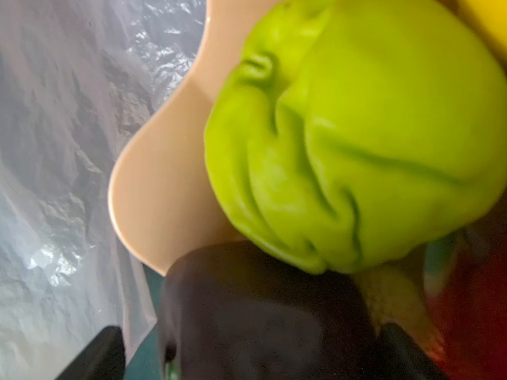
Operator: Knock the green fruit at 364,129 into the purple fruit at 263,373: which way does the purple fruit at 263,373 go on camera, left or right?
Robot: left
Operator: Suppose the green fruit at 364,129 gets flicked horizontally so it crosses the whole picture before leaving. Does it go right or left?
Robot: left
